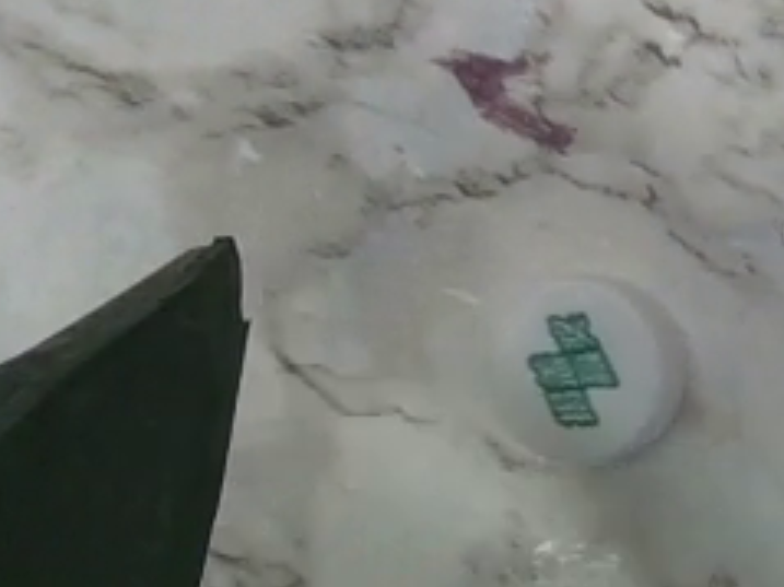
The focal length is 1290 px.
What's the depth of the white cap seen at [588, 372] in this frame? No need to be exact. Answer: 20 centimeters
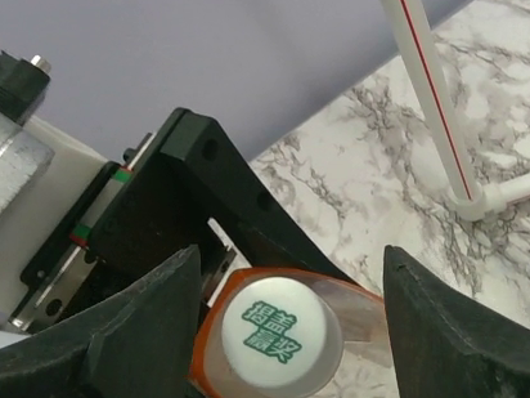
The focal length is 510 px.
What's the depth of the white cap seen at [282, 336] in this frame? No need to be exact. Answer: 14 centimeters
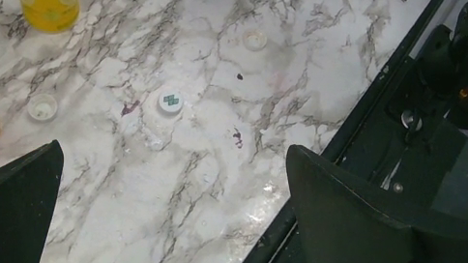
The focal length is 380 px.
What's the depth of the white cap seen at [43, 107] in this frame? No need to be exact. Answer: 42 centimeters
